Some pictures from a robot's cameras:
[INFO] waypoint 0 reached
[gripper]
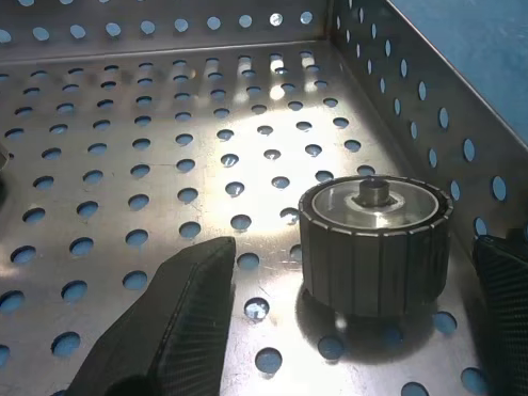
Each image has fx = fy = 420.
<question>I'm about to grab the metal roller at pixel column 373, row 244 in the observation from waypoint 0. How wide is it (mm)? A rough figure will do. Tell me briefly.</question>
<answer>Somewhere near 35 millimetres.</answer>
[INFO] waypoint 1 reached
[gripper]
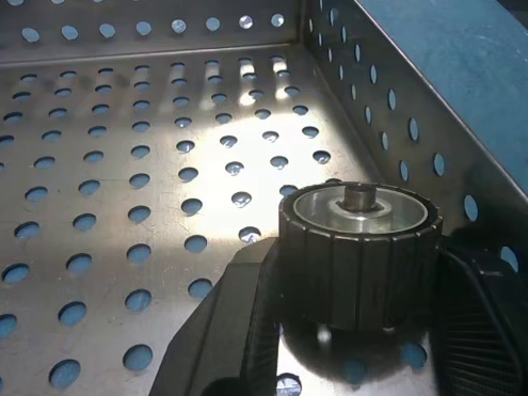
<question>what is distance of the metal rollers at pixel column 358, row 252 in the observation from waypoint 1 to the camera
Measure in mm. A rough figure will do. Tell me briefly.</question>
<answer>Around 90 millimetres.</answer>
